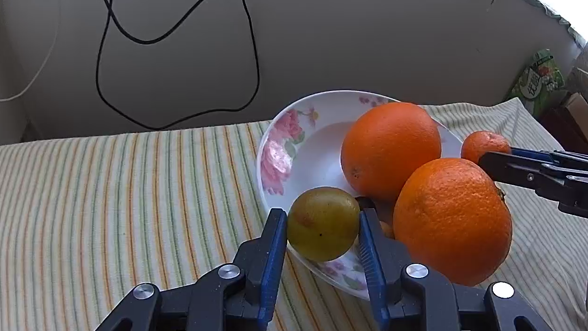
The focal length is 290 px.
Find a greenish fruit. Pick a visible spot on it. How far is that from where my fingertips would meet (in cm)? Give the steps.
Where the fingertips would meet: pixel (322, 218), depth ~ 13.1 cm
Greenish fruit: pixel (323, 223), depth ~ 11.1 cm
Forward = object depth - fingertip depth = 11.1 - 13.1 = -2.0 cm
Right of the fingertips ~ 0.0 cm
Down from the fingertips ~ -0.3 cm
Straight-line distance = sqrt(forward**2 + right**2 + down**2) = sqrt((-2.0)**2 + 0.0**2 + (-0.3)**2) = 2.0 cm
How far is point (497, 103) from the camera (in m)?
0.778
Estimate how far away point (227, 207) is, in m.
0.178
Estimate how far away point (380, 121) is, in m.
0.176
